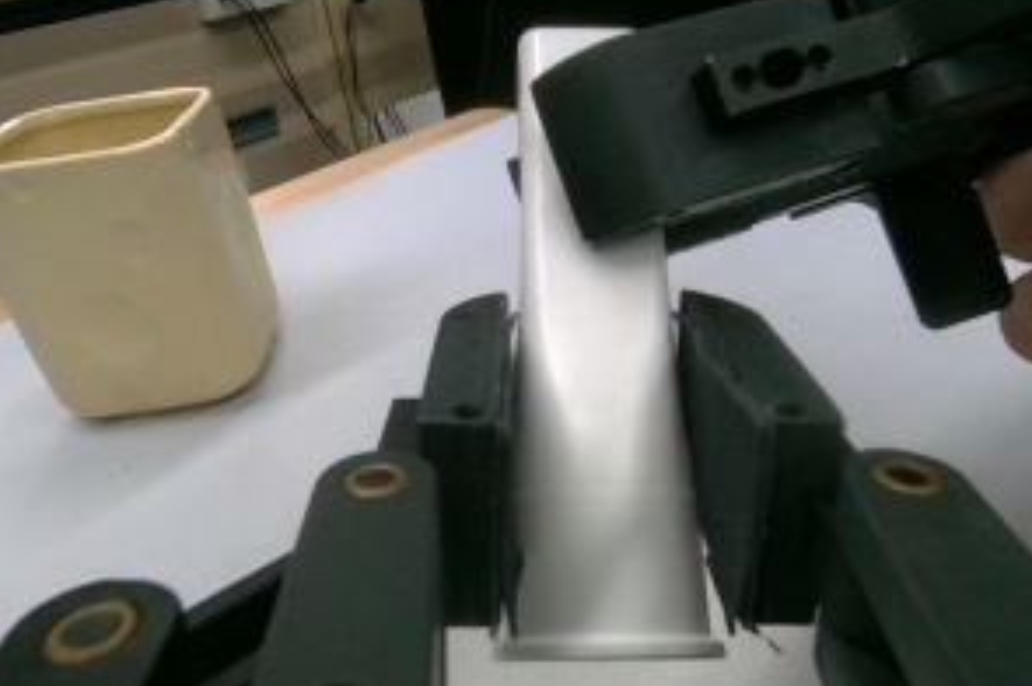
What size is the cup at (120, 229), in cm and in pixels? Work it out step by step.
Real span: about 13.6 cm
Edges: (58, 105), (205, 399)
Apparent span = sqrt((205 - 58)^2 + (399 - 105)^2) = 329 px
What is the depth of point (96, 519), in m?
0.258
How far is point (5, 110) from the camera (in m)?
1.231
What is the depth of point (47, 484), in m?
0.277
